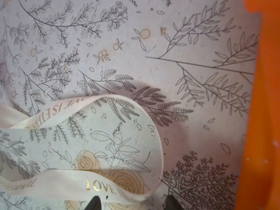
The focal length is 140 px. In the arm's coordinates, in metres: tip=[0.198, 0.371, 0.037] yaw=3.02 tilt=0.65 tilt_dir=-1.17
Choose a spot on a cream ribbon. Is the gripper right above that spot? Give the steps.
Cream ribbon: at (68, 182)
Where the gripper would land: (142, 192)
Offset right in the picture ≈ -0.076 m
Offset up in the picture ≈ 0.001 m
Picture right, in the arm's axes = (cos(yaw), sin(yaw)) = (cos(3.02), sin(3.02)) = (-0.993, 0.121)
Picture up, in the arm's axes = (-sin(yaw), cos(yaw)) = (-0.121, -0.993)
Move = offset right × picture right + offset up × picture up = -0.076 × (-0.993, 0.121) + 0.001 × (-0.121, -0.993) = (0.075, -0.010) m
New position = tip + move = (0.198, 0.371) + (0.075, -0.010) = (0.273, 0.361) m
Length of the move = √(0.075² + (-0.010)²) = 0.076 m
Lined up (within 0.02 m)? 0.076 ≥ 0.02, so no
